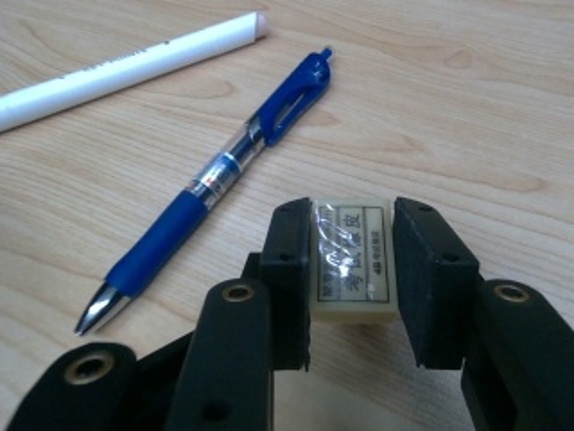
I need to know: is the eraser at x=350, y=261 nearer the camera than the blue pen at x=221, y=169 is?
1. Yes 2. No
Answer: 1
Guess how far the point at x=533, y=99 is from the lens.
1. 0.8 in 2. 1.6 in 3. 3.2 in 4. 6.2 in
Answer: 4
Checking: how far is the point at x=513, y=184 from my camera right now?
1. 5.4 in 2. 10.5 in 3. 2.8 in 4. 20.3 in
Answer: 1
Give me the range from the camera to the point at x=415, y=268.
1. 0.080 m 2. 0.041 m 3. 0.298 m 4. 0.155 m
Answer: 1
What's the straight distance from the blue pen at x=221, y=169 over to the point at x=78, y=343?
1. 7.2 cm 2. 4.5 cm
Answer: 1
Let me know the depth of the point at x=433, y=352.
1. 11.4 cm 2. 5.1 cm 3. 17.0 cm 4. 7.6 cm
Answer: 4
